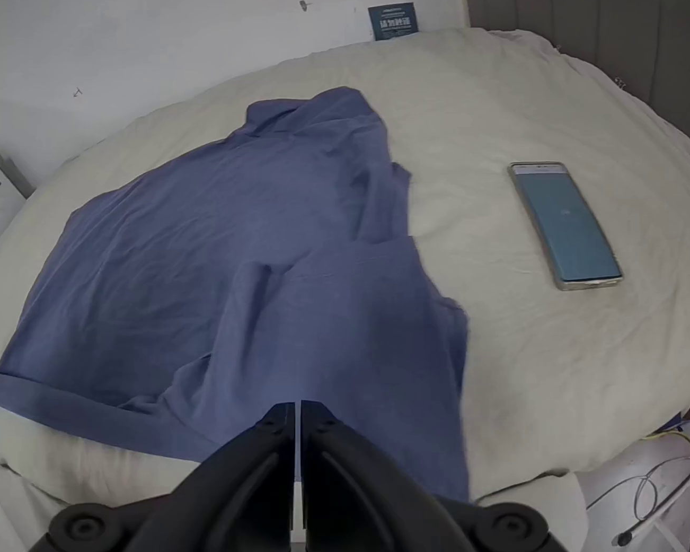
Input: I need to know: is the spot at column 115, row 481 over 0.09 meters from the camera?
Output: yes
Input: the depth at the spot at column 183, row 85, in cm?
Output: Approximately 89.2 centimeters.
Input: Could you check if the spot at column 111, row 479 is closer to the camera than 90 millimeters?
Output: no
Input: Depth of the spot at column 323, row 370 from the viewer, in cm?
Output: I'd say 20.8 centimeters.
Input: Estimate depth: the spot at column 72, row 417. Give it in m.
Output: Depth: 0.194 meters.
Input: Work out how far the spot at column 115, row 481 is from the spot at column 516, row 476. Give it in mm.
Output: Estimated: 328 millimeters.
